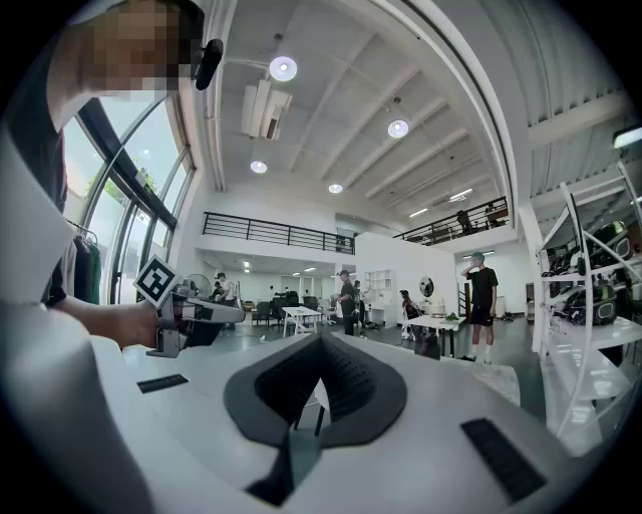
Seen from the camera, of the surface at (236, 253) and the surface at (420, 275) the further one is the surface at (236, 253).
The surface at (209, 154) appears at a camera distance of 3.21 m.
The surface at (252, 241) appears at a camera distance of 4.84 m.
